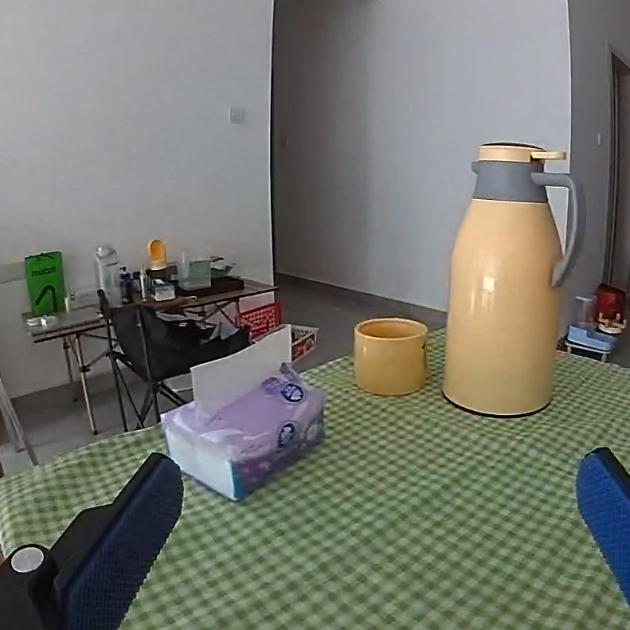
(1) Looking at the tall yellow thermos jug at (510,286), how wide is it?
Solution: Somewhere near 12.9 centimetres.
(2) Find the true width of the yellow cup at (390,355).
Solution: Best guess: 9.2 centimetres.
(3) What distance is there between the yellow cup at (390,355) and the purple tissue box at (244,433)?
Solution: About 24.1 centimetres.
(4) How much distance lies between the tall yellow thermos jug at (510,286) and the green checked tablecloth at (422,620), point to point?
Solution: I'd say 34.9 centimetres.
(5) So which is further, the yellow cup at (390,355) or the tall yellow thermos jug at (510,286)?
Solution: I think the yellow cup.
